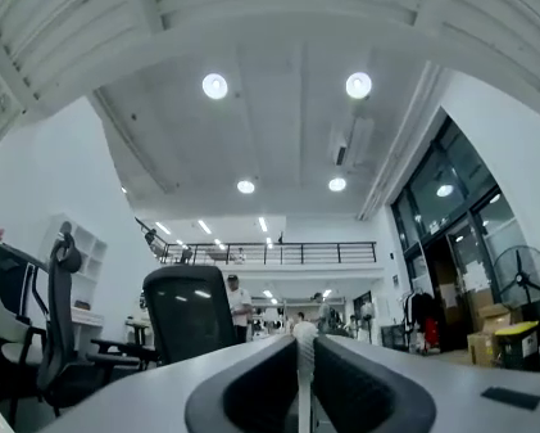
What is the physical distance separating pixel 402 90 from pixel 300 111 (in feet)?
8.721

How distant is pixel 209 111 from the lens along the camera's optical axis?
5.113 m

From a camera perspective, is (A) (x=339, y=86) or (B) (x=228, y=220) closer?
(A) (x=339, y=86)

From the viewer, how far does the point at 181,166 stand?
22.068ft

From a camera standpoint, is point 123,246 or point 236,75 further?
point 236,75

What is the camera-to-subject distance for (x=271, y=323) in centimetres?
241.2

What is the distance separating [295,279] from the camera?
626.9 cm

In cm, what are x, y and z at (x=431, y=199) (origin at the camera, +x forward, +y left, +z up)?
(394.2, -406.8, 55.2)

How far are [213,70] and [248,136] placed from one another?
2.092 meters

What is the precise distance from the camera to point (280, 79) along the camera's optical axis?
14.298 feet

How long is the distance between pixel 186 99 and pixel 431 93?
5.896m

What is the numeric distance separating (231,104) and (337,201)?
492.5 centimetres

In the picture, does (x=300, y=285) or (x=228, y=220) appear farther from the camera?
(x=228, y=220)

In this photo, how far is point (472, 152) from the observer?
2611mm

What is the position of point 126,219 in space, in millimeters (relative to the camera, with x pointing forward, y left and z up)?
(3578, 2891, 18)

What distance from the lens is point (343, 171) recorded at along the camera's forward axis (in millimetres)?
6242

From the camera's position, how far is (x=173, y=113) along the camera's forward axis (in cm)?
509.7
